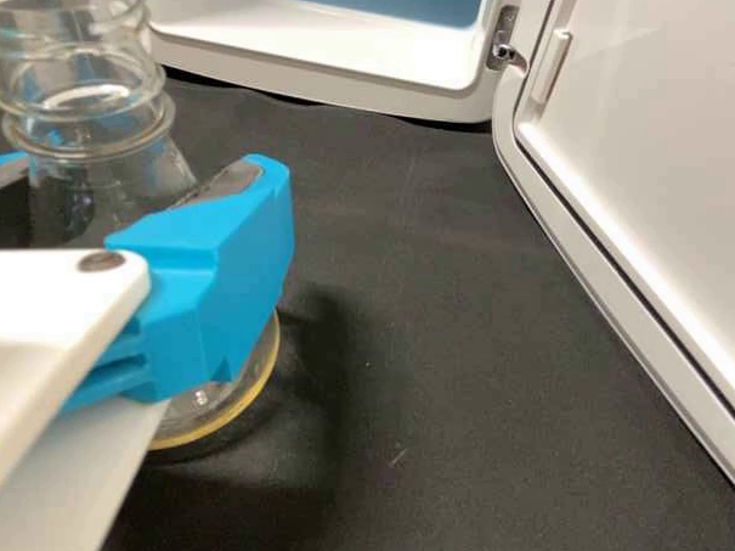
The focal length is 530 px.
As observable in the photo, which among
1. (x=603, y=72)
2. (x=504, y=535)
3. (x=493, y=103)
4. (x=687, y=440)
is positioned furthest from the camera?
(x=493, y=103)

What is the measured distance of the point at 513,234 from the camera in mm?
277

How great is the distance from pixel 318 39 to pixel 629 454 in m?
0.301

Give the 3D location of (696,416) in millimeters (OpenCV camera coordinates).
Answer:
(122, 52, 197)

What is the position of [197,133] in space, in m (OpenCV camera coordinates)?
(-0.101, -0.084, 0.316)

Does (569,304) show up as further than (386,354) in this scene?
Yes

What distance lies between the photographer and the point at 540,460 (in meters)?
0.192

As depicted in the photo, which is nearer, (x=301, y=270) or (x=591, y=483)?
(x=591, y=483)

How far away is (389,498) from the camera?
17.9cm

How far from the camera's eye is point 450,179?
30.5 cm

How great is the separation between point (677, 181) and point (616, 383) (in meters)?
0.083

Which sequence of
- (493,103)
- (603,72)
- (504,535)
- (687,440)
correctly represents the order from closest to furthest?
(504,535) < (687,440) < (603,72) < (493,103)

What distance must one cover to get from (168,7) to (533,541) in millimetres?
368

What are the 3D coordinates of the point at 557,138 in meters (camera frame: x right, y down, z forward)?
(0.095, -0.069, 0.267)

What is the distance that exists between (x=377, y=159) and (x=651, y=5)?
0.154 meters

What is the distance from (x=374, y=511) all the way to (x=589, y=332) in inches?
4.91

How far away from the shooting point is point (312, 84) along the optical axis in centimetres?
34.1

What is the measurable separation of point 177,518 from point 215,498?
0.012 m

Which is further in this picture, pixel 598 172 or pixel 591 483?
pixel 598 172

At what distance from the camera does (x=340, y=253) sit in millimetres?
257

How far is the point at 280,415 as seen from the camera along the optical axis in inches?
7.69

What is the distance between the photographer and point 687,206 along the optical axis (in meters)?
0.197

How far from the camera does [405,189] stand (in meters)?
0.296
